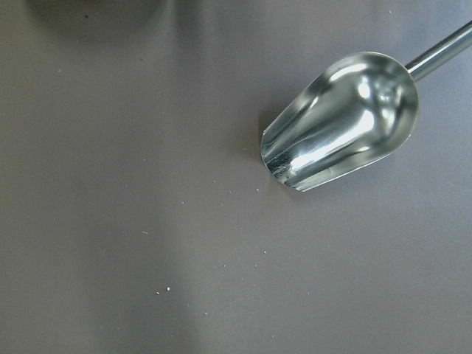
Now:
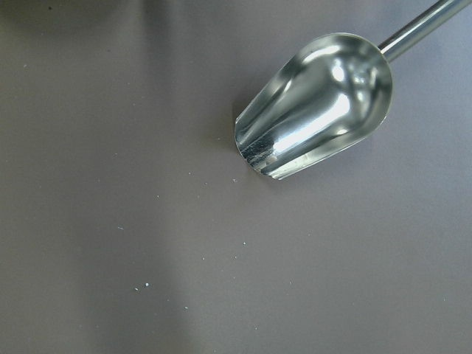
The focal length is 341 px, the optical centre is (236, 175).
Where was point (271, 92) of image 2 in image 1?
[298, 107]
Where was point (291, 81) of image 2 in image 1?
[318, 97]
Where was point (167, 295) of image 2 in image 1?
[187, 300]
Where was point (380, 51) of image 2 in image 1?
[407, 70]
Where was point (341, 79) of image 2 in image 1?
[367, 96]
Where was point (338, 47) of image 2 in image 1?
[365, 65]
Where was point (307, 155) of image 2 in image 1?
[331, 169]
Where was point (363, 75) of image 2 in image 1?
[388, 93]
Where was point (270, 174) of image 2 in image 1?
[293, 186]
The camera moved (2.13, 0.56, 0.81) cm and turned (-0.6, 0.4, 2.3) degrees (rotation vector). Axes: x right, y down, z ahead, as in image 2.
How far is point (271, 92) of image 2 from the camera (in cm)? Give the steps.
Match in image 1: (298, 107)
Lens distortion: small
Corrected for the turn = (298, 107) rotated by (0.6, -0.4, -2.3) degrees = (293, 101)
Shift in x = 293 − 271 = 22 px
Pixels from centre = 293 − 236 = 57 px
Depth = (focal length × move right − pixels from centre × move ahead) ÷ shift = (341 × 2.13 − 57 × 0.81) ÷ 22 = (726.33 − 46.17) ÷ 22 = 680.16 ÷ 22 = 30.9 cm
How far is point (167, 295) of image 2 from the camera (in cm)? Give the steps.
Match in image 1: (187, 300)
Lens distortion: small
Corrected for the turn = (187, 300) rotated by (0.6, -0.4, -2.3) degrees = (190, 298)
Shift in x = 190 − 167 = 23 px
Pixels from centre = 190 − 236 = -46 px
Depth = (focal length × move right − pixels from centre × move ahead) ÷ shift = (341 × 2.13 − (-46) × 0.81) ÷ 23 = (726.33 − (-37.26)) ÷ 23 = 763.59 ÷ 23 = 33.2 cm
